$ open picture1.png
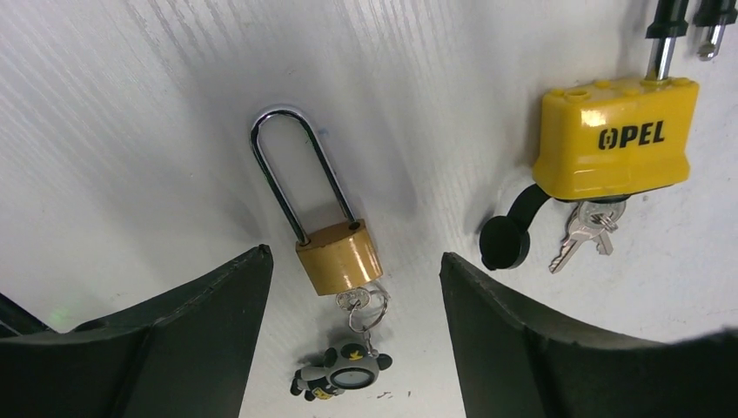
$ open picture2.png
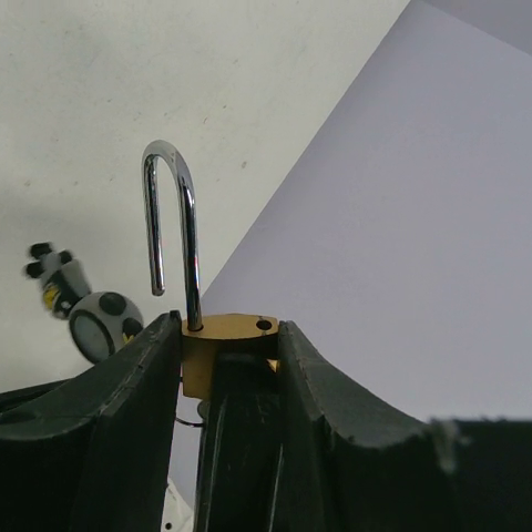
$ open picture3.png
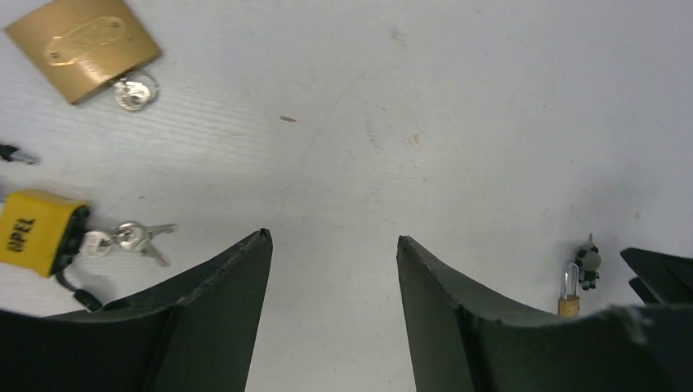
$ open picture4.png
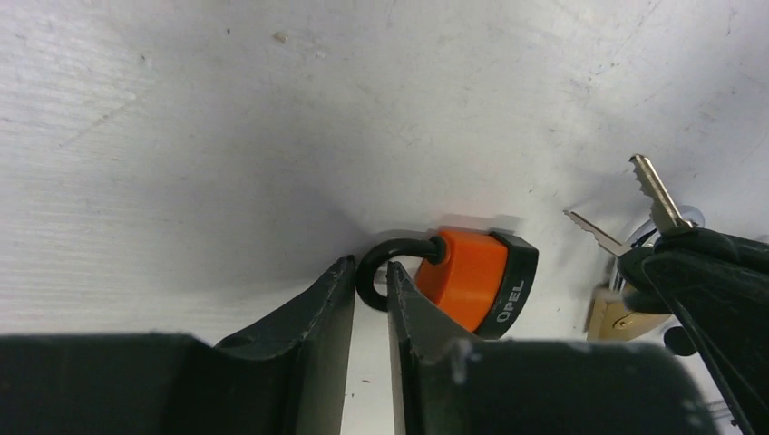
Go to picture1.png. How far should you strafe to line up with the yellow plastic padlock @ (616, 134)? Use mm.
Right: 87 mm.
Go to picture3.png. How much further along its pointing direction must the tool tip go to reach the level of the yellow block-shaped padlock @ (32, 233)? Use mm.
About 32 mm.
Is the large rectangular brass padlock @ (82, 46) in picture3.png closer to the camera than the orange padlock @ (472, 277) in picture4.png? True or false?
False.
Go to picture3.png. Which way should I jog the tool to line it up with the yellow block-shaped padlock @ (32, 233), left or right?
Left.
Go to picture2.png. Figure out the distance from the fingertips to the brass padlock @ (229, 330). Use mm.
About 2 mm.
